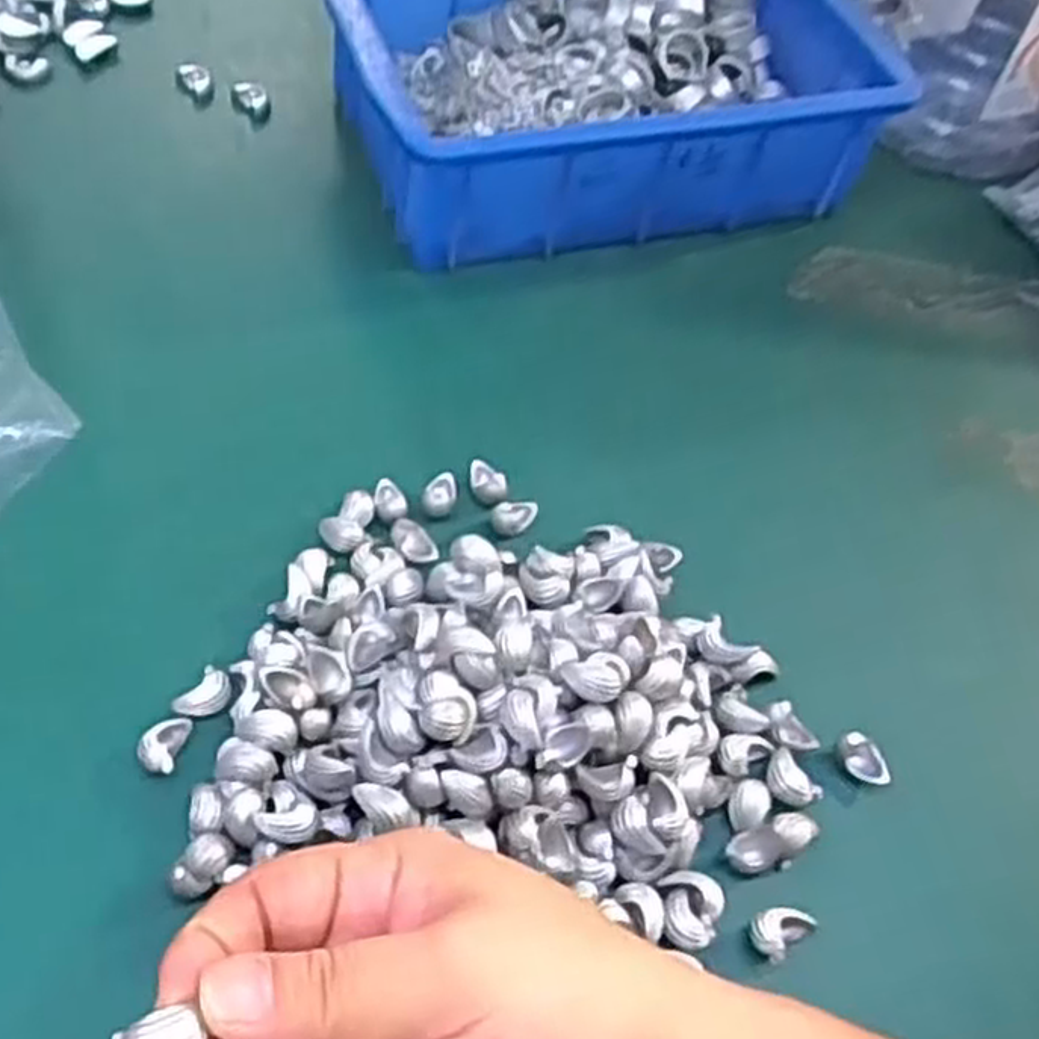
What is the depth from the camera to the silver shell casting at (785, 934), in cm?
34.4
